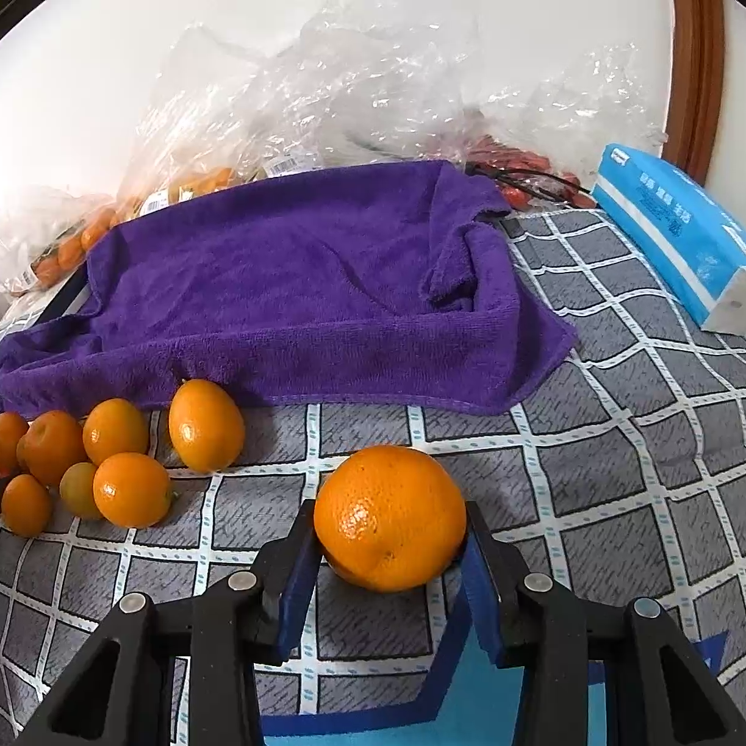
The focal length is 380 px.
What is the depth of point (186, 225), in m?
0.266
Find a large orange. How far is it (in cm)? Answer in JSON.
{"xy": [391, 518], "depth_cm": 8.8}
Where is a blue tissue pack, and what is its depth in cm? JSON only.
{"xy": [688, 243], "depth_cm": 15.3}
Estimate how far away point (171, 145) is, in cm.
27.2
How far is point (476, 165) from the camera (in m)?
0.263
